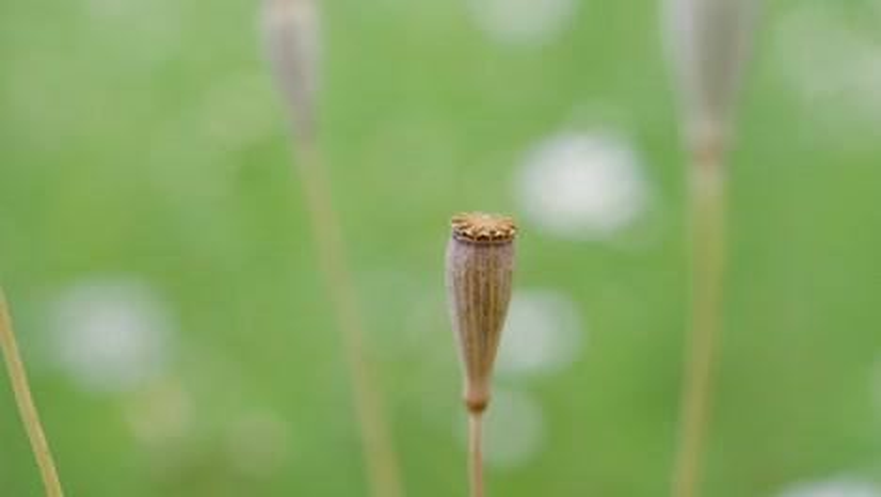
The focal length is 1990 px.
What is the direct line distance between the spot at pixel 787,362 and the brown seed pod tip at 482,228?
14.5 in
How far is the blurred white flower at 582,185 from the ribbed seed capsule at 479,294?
12.8 in
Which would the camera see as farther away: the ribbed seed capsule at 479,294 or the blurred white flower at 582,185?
the blurred white flower
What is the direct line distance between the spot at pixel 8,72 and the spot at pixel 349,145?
4.5 in
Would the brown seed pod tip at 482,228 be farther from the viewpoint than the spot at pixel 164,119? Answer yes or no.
no
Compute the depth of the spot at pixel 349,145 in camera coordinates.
24.8 in
